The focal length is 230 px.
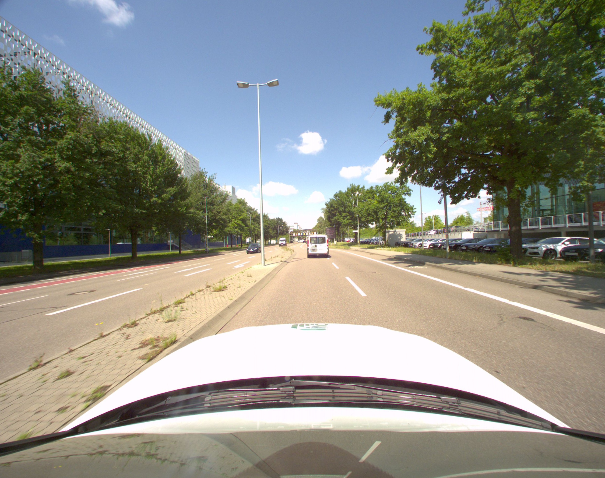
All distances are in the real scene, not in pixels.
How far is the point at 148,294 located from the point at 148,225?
88.8 feet

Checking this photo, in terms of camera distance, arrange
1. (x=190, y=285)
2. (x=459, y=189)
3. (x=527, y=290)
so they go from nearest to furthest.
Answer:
(x=527, y=290), (x=190, y=285), (x=459, y=189)

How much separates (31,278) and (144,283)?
13.4m

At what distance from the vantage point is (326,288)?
713 cm

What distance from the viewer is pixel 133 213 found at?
21597 mm

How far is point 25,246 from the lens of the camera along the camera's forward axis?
29.0 meters

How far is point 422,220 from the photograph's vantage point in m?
25.1

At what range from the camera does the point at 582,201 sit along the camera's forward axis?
8538 millimetres

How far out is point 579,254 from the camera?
429 inches

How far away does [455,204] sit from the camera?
52.0 ft

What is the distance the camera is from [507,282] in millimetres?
7753

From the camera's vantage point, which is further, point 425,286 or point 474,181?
point 474,181

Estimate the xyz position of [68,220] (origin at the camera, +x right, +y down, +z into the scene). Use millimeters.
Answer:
(-18518, -1306, 17600)

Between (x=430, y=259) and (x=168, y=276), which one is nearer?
(x=168, y=276)

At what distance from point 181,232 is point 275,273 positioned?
106 feet

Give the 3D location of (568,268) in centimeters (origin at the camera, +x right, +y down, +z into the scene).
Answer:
(980, 115, 846)

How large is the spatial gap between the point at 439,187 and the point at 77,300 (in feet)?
57.2

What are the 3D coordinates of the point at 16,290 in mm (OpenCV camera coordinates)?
(-13961, 2516, 10908)

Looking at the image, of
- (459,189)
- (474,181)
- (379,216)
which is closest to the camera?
(474,181)

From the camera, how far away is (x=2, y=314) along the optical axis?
6.08 m

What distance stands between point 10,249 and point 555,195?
162 ft

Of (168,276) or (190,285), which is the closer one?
(190,285)

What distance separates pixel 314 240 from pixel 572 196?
13989mm
